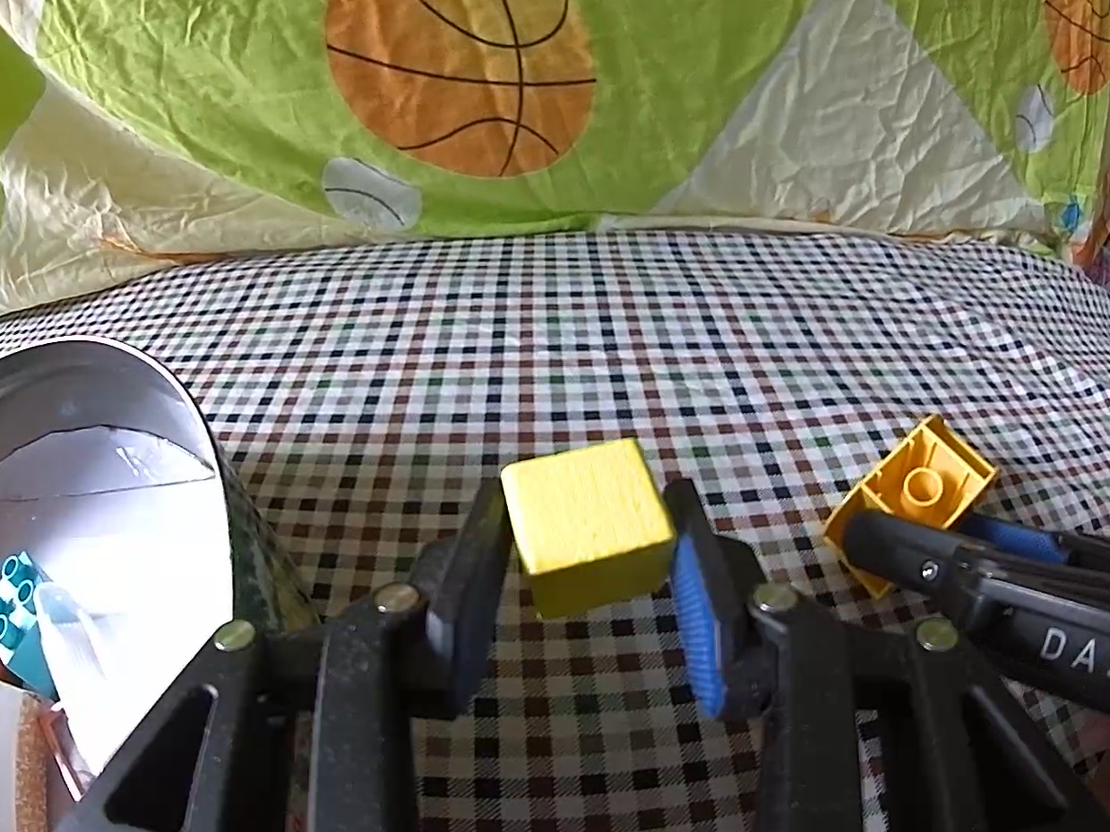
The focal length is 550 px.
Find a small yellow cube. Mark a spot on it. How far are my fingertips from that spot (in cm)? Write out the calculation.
Where the fingertips would meet: pixel (584, 499), depth ≈ 13.1 cm
Small yellow cube: pixel (593, 529), depth ≈ 9.8 cm
Forward = object depth - fingertip depth = 9.8 - 13.1 = -3.3 cm
Right of the fingertips ≈ 0.2 cm
Down from the fingertips ≈ -0.3 cm
Distance = √(forward² + right² + down²) = √((-3.3)² + 0.2² + (-0.3)²) = 3.3 cm
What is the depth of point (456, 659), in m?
0.07
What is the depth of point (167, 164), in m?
0.27
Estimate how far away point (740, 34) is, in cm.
28.5
